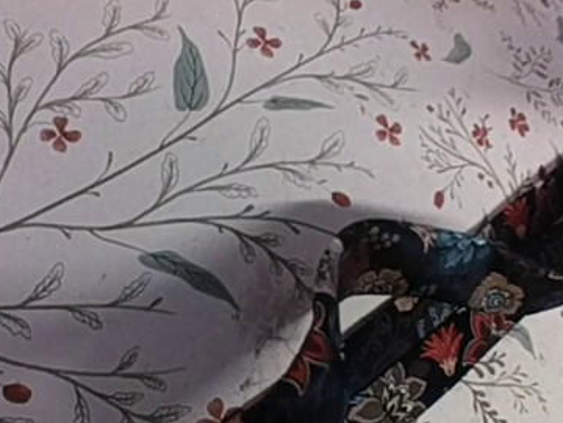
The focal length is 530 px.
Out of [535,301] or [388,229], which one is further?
[535,301]

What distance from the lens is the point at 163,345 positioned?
0.15 m

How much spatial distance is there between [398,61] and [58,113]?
148 millimetres

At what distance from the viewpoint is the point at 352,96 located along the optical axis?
215 millimetres

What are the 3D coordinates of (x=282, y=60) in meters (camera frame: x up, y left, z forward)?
(0.060, 0.000, 0.205)

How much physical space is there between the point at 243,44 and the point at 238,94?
0.02 meters

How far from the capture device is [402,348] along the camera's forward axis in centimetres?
18.5

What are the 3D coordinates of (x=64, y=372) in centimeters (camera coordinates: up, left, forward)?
(-4.5, 6.3, 14.0)

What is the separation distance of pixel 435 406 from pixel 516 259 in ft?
0.22

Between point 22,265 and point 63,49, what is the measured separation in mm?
75

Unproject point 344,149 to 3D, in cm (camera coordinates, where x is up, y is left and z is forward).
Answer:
(2.4, -2.4, 20.5)

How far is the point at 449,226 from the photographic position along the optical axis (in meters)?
0.22

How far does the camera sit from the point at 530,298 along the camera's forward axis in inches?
8.09

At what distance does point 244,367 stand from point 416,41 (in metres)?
0.17

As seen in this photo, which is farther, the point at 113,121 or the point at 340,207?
the point at 340,207

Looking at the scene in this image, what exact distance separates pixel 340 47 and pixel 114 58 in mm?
95

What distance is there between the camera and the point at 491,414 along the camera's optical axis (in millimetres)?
201

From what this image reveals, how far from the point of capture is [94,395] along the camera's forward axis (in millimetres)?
142

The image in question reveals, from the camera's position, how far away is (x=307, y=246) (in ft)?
0.61

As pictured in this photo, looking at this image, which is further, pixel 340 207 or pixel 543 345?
pixel 543 345

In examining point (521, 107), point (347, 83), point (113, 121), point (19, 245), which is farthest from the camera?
point (521, 107)

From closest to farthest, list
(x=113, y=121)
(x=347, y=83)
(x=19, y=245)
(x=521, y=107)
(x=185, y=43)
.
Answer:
(x=19, y=245)
(x=113, y=121)
(x=185, y=43)
(x=347, y=83)
(x=521, y=107)

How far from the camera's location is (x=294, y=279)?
0.18 meters
